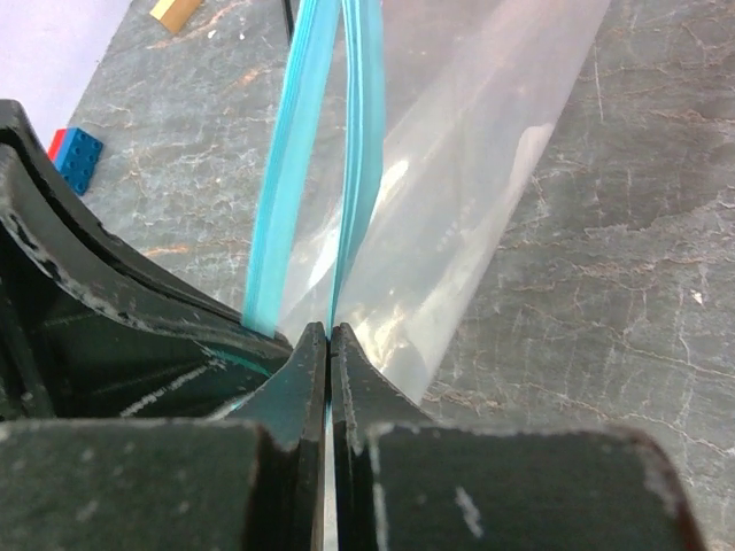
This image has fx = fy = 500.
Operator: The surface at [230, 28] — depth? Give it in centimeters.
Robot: 48.2 centimeters from the camera.
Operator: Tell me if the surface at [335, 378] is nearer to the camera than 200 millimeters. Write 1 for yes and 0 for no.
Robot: 1
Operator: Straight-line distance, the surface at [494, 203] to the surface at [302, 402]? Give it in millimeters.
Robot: roughly 242 millimeters
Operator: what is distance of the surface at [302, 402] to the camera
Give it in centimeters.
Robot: 8.6 centimeters.
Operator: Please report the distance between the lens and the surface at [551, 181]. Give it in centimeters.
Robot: Looks like 29.2 centimeters.
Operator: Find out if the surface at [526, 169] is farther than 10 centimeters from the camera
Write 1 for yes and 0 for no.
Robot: 1
